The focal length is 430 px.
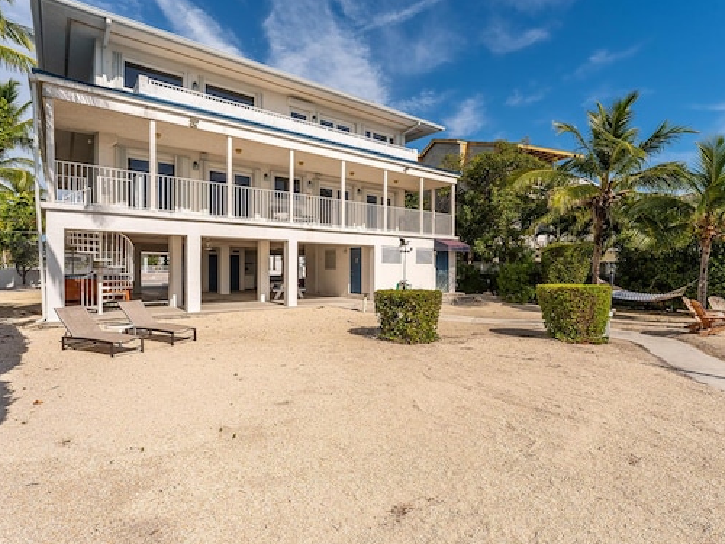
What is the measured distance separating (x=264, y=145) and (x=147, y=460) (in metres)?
13.5

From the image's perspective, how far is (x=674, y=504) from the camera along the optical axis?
10.1 ft

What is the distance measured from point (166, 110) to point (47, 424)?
1109cm

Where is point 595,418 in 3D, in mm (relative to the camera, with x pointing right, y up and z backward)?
(2771, -1739, -4916)

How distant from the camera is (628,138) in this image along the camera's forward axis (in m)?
14.5

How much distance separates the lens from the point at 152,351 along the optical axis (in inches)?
344

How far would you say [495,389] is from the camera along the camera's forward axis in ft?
20.0

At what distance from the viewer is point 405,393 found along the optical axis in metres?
5.91

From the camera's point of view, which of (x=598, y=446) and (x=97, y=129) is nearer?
(x=598, y=446)

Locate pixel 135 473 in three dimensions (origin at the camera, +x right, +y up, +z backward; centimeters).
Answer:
(-192, -172, -378)

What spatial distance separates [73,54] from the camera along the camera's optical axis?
55.5 ft

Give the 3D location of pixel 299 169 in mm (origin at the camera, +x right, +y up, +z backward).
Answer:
(-2756, 4596, -19542)

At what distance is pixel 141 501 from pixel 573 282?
18055 mm

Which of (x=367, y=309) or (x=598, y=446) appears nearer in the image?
(x=598, y=446)

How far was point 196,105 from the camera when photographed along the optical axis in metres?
16.0

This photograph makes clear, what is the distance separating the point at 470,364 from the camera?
7.60 m

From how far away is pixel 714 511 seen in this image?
298 centimetres

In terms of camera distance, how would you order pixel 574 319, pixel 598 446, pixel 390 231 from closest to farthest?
1. pixel 598 446
2. pixel 574 319
3. pixel 390 231

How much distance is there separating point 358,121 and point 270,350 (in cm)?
1617

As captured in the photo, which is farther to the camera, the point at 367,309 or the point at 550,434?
the point at 367,309

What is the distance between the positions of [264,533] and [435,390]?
3.57 meters

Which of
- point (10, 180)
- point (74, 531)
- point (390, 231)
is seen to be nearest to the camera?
point (74, 531)

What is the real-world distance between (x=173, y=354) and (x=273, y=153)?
10484mm
